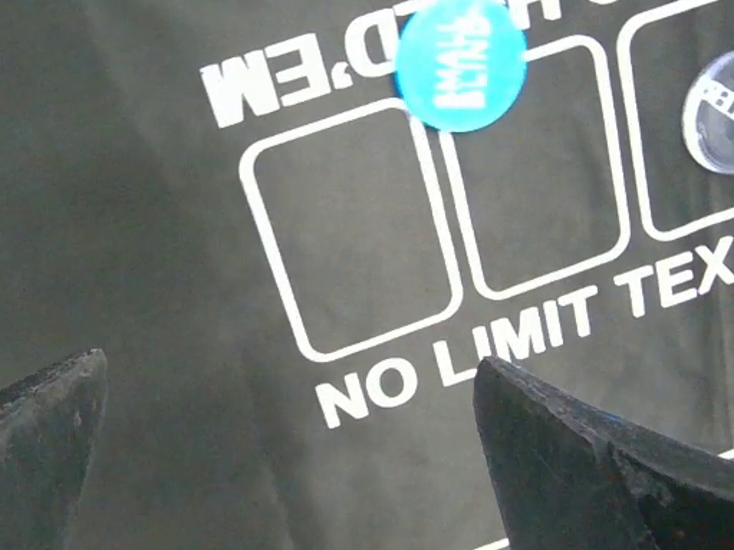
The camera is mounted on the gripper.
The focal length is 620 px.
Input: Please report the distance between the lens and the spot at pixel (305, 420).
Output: Around 0.265 metres.
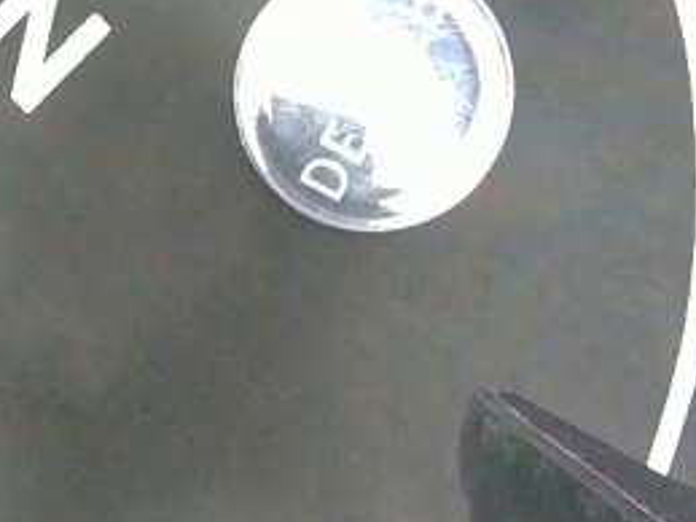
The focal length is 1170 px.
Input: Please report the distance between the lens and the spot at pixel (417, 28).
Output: Around 0.215 metres.
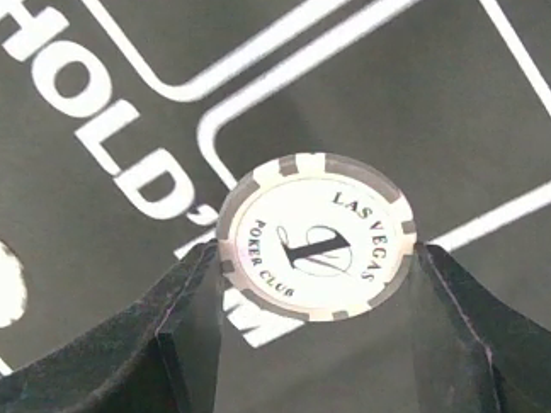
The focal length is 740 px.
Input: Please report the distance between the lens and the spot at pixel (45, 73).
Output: Around 0.222 metres.
